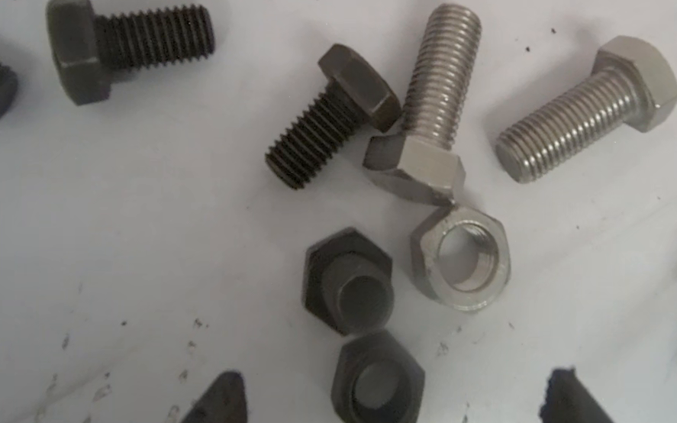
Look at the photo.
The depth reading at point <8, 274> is 13 centimeters.
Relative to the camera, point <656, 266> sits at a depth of 15 centimeters.
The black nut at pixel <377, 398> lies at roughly 14 centimeters from the camera.
